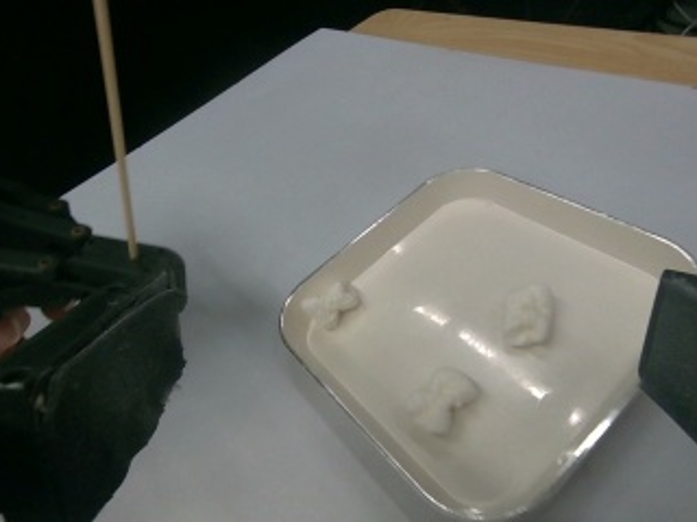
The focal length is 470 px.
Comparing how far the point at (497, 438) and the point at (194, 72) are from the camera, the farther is the point at (194, 72).
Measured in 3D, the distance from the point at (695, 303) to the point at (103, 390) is 91 mm.
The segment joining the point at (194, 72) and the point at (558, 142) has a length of 797 mm.
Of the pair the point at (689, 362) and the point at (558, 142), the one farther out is the point at (558, 142).
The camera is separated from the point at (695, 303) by 74 mm.
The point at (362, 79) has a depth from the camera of 429 mm.
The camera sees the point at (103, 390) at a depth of 66 mm.
